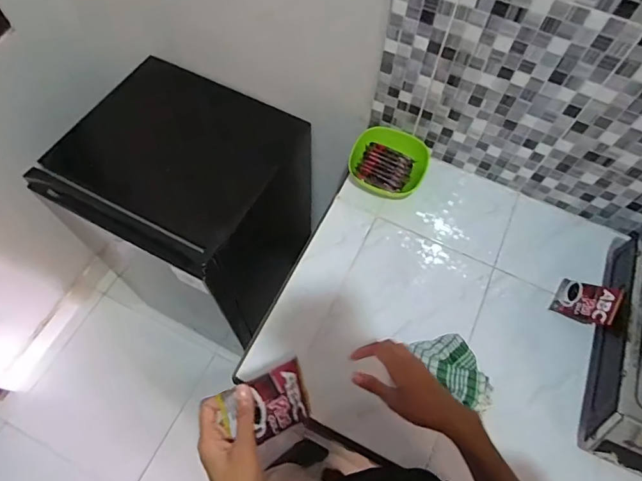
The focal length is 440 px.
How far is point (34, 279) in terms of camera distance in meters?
1.472

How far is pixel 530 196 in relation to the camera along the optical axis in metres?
0.883

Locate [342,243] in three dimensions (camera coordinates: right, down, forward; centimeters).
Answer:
(4.2, 0.5, 84.6)

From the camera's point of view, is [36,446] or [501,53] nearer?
[501,53]

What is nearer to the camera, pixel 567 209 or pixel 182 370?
pixel 567 209

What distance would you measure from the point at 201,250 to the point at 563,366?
694 mm

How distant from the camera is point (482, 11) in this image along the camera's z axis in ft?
2.092

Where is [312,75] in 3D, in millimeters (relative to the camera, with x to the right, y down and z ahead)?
(-20, -378, 992)

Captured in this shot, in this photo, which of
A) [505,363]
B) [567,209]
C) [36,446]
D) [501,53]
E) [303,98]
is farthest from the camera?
[36,446]

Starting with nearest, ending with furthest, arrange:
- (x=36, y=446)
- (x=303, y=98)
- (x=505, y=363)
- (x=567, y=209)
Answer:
(x=505, y=363) < (x=567, y=209) < (x=303, y=98) < (x=36, y=446)

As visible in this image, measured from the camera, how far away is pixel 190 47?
1.094 m

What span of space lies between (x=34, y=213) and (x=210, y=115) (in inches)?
34.92

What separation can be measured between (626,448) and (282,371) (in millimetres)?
520

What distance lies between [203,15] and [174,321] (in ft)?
3.414

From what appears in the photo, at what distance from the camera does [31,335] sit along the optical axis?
1.460 metres

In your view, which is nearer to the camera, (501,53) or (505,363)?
(501,53)

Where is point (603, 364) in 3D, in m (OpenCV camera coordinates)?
(0.464, 0.203, 0.712)

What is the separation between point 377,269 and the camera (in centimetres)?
82.1

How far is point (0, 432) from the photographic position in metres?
1.400

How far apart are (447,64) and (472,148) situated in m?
0.194

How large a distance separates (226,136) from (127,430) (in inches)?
42.57

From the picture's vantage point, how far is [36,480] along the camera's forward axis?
1350 millimetres

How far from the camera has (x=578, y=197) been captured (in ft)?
2.749
